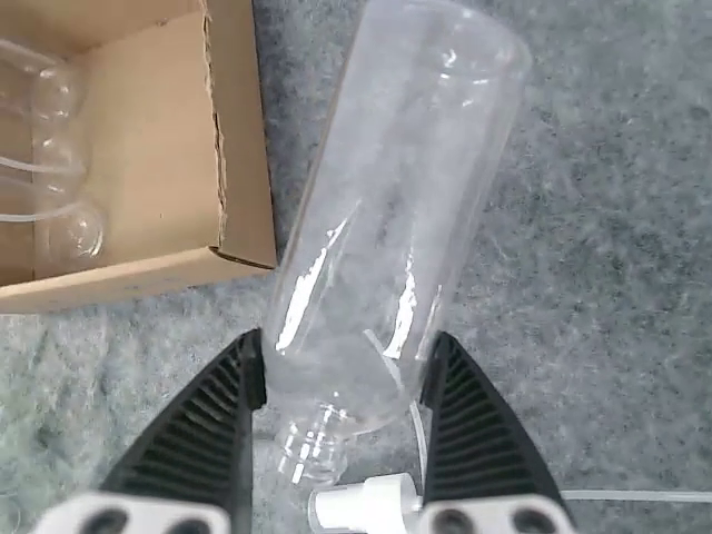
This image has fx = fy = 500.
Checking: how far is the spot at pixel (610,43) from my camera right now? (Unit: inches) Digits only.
8.4
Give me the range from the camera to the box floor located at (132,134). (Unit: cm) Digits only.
28.6
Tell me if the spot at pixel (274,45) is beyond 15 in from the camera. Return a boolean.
false
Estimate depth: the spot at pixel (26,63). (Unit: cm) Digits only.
28.1
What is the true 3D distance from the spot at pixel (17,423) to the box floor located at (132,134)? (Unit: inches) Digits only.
7.0
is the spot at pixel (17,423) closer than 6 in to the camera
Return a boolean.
false
